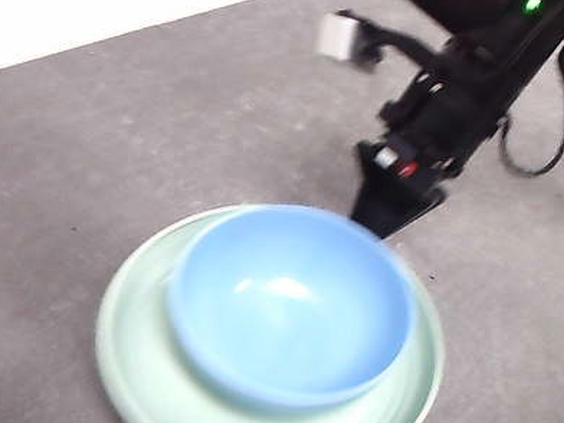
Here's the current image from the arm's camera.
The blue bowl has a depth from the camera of 45.7 centimetres.
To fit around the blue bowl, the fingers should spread 14.5 centimetres.
